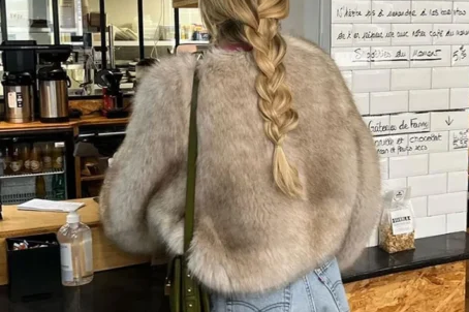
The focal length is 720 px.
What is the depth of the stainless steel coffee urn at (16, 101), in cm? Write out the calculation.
Edges: (17, 73), (19, 123)
True size ≈ 35.0 cm
Size in pixels = √((19 - 17)² + (123 - 73)²) = 50 px
Distance = focal length × true size / size in pixels = 720 × 35.0 / 50 = 504.0 cm
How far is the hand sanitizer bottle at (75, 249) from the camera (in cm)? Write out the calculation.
Edges: (71, 211), (79, 285)
True size ≈ 21.8 cm
Size in pixels = √((79 - 71)² + (285 - 211)²) = 74 px
Distance = focal length × true size / size in pixels = 720 × 21.8 / 74 = 212.1 cm
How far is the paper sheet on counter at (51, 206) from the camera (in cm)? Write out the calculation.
Edges: (19, 204), (81, 207)
True size ≈ 20.5 cm
Size in pixels = √((81 - 19)² + (207 - 204)²) = 62 px
Distance = focal length × true size / size in pixels = 720 × 20.5 / 62 = 238.1 cm
